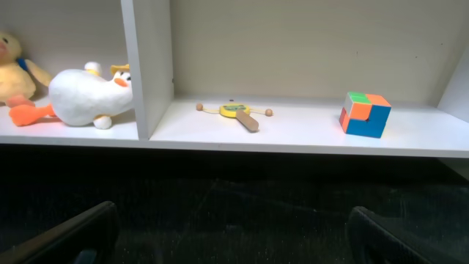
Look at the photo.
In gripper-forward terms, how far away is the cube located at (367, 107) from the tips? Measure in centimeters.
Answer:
23.9 cm
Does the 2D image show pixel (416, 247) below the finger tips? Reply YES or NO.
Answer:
YES
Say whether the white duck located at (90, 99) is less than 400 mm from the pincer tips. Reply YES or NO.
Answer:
YES
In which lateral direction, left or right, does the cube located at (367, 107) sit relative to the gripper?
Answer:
right
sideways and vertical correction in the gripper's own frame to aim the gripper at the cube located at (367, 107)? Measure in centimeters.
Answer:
right: 18.1 cm, then down: 5.0 cm
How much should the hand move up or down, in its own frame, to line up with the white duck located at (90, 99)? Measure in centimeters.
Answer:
down: 3.0 cm
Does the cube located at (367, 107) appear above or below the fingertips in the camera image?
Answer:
above
